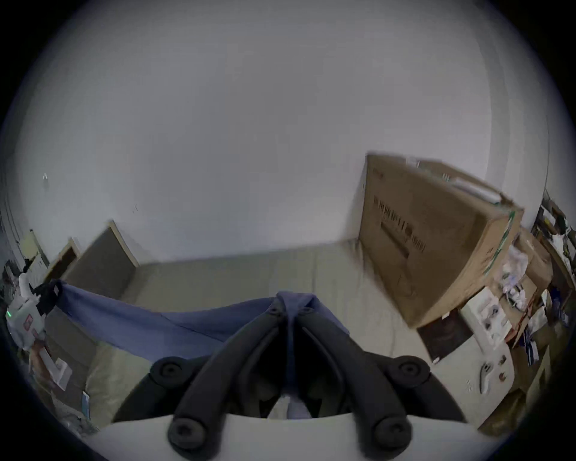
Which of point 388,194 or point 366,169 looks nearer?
point 388,194

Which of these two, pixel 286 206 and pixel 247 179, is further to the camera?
pixel 286 206

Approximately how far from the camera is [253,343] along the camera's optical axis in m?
0.064

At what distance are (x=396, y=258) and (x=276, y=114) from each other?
2.385 feet

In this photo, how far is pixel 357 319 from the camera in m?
0.531

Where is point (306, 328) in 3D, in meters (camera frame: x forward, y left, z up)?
(0.077, -0.009, -0.049)

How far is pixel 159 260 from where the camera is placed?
2.960 ft

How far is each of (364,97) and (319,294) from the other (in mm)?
856

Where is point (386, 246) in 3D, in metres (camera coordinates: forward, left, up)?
(0.632, -0.410, -0.064)

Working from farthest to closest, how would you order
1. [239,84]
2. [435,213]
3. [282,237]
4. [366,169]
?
[282,237] > [366,169] > [239,84] > [435,213]

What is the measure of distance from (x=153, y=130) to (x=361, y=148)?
93.8cm

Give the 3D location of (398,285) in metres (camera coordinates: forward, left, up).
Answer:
(0.551, -0.428, -0.214)

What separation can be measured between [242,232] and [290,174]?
371 millimetres

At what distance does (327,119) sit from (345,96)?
13.9 cm

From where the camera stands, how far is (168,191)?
2.221 ft

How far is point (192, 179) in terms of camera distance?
2.191ft

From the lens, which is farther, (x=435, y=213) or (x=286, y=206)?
(x=286, y=206)

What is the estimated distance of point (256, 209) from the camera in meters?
0.789

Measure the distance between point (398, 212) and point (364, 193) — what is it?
0.288 meters

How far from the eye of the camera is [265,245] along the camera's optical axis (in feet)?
2.987

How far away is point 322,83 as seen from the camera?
504 millimetres

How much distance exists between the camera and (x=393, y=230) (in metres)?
0.571

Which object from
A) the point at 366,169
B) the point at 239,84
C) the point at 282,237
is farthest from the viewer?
the point at 282,237
